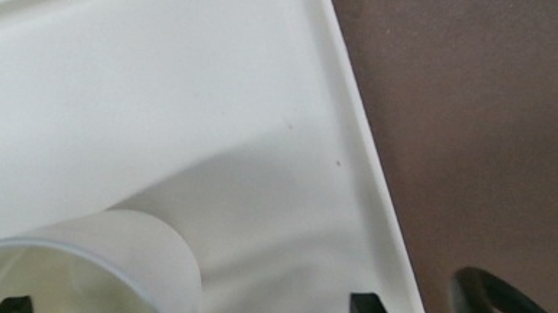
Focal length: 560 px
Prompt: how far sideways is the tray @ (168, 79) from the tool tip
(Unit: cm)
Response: Approximately 1.0 centimeters to the left.

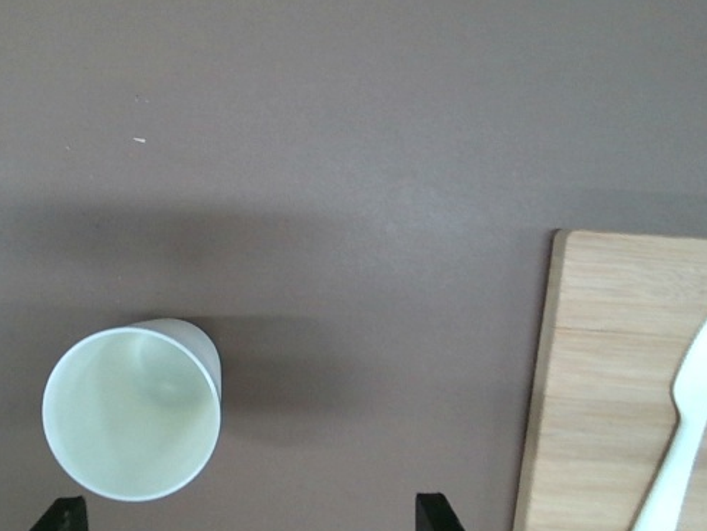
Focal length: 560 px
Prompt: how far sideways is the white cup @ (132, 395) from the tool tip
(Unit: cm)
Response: Approximately 7.2 centimeters to the left.

